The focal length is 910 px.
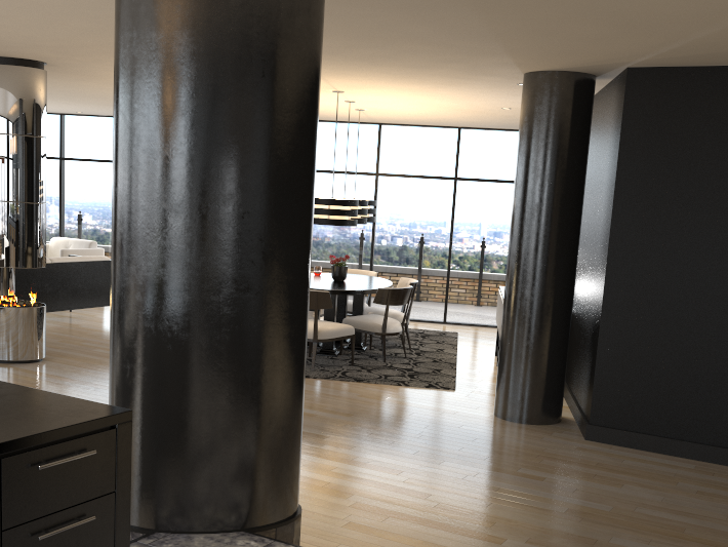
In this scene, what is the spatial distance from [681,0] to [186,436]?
10.2 ft

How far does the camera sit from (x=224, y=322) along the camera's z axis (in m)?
3.83

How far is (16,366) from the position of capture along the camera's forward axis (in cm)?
818

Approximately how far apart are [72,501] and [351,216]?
22.5ft

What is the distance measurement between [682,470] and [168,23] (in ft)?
14.8

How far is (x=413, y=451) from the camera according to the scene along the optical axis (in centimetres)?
622

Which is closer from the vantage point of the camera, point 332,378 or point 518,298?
point 518,298

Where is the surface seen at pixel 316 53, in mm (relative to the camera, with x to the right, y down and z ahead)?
(-207, -940, 3988)

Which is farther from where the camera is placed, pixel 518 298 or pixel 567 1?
pixel 518 298

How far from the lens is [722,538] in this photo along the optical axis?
4.88 meters

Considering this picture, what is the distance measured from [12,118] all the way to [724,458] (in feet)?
21.3

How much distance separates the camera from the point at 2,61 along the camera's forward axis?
8061 mm

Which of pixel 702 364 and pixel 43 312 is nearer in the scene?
pixel 702 364

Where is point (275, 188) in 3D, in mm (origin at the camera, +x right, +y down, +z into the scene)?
(-377, -358, 3873)

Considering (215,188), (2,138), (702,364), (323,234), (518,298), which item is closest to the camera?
(215,188)

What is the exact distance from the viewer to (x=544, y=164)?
23.1ft

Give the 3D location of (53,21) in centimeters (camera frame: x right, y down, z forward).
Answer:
(-204, -165, 608)

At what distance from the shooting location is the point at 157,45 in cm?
371

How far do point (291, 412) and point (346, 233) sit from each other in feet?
29.6

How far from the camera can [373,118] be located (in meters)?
12.1

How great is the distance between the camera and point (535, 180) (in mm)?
7089

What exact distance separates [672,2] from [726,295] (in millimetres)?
2518

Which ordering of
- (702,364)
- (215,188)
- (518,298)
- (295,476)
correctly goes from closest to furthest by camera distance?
1. (215,188)
2. (295,476)
3. (702,364)
4. (518,298)
